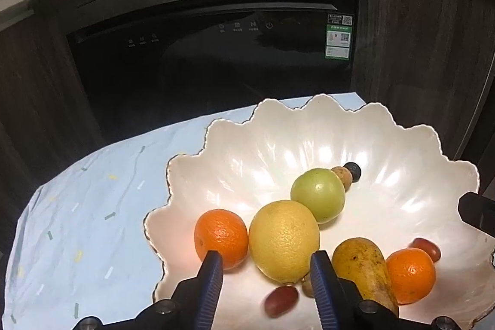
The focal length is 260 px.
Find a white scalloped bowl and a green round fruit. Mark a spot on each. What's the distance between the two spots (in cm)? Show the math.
White scalloped bowl: at (355, 139), depth ≈ 27.1 cm
Green round fruit: at (318, 194), depth ≈ 20.8 cm
Gap across the image ≈ 8.1 cm
Depth gap = 27.1 - 20.8 = 6.3 cm
Distance = √(gap across the image² + depth gap²) = √(8.1² + 6.3²) = 10.3 cm
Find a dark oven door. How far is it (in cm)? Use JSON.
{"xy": [209, 70], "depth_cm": 45.5}
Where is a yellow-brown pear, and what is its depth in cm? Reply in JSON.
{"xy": [364, 272], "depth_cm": 15.4}
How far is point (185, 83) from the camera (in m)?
0.477
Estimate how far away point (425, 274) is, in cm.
15.6
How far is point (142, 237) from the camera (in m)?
0.238
